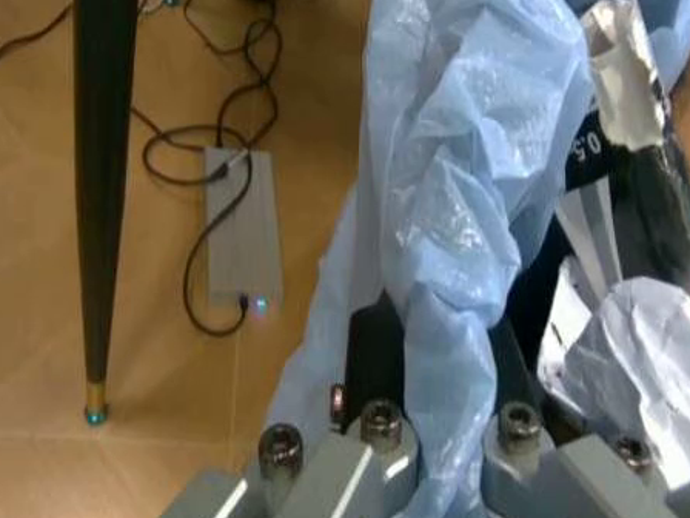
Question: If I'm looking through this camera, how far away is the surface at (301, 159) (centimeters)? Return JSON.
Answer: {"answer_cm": 115.6}

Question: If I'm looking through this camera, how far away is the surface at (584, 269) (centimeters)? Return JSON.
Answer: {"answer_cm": 12.2}

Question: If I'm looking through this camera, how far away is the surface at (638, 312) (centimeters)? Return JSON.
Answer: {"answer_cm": 9.9}

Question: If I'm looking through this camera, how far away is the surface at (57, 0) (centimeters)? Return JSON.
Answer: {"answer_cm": 115.3}

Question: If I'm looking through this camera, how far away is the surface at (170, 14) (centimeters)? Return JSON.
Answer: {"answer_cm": 123.5}

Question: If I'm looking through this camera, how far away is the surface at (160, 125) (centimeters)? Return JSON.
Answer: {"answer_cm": 108.9}

